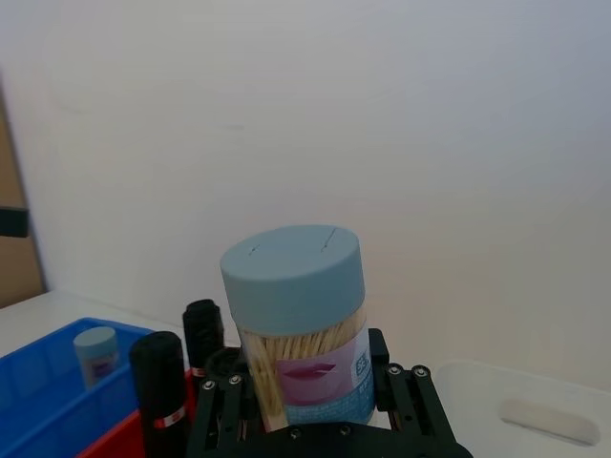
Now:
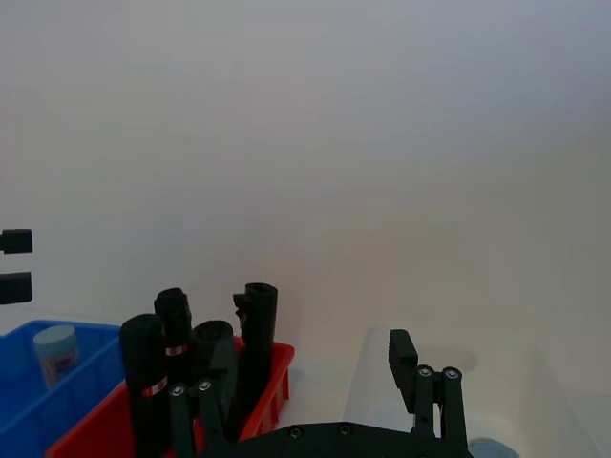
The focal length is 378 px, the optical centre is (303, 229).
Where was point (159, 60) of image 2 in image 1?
[210, 45]
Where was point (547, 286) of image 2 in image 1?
out of view
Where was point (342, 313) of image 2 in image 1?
[407, 341]
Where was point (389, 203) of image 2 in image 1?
[473, 210]
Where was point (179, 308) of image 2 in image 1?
[210, 323]
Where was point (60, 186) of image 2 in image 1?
[119, 182]
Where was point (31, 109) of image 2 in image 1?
[95, 105]
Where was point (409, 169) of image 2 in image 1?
[502, 166]
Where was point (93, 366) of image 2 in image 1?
[124, 376]
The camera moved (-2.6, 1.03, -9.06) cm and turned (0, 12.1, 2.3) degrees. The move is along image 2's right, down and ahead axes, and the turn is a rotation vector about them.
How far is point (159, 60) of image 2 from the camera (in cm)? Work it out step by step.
Match in image 1: (210, 45)
Lens distortion: small
Corrected for the turn = (210, 45) rotated by (0, -12.1, -2.3) degrees = (111, 36)
Shift in x = 111 - 159 = -48 px
Pixels from centre = 111 - 303 = -192 px
Depth = (focal length · move right - pixels from centre · move ahead) / shift = (378 · (-2.6) - (-192) · (-9.06)) / (-48) = (-982.8 - 1739.52) / (-48) = -2722.32 / (-48) = 56.7 cm
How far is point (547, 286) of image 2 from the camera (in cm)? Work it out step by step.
Match in image 1: out of view, so can't triangulate
Estimated depth ≈ 49.8 cm
